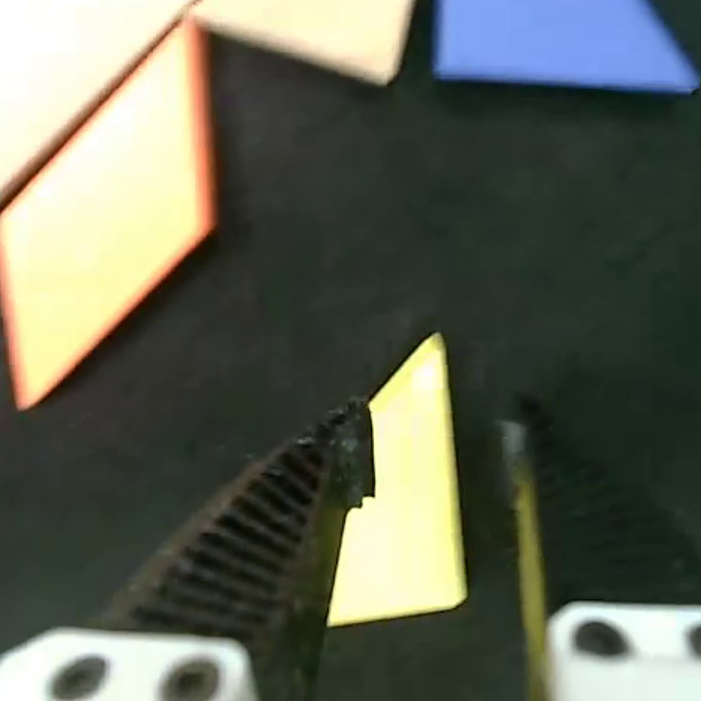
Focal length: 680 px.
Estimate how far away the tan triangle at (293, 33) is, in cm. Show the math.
Actual size ≈ 3.3 cm
Opposite edges: (215, 33), (407, 33)
Size in the image = 407 − 215 = 192 px
Distance = focal length × actual size ÷ size in the image = 680 × 3.3 ÷ 192 = 11.7 cm
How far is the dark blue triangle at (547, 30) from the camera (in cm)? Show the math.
Actual size ≈ 4.7 cm
Opposite edges: (433, 24), (673, 38)
Size in the image = √((673 − 433)² + (38 − 24)²) = 240 px
Distance = focal length × actual size ÷ size in the image = 680 × 4.7 ÷ 240 = 13.3 cm
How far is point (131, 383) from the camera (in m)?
0.14
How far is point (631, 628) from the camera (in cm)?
7.8
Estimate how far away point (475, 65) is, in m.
0.12
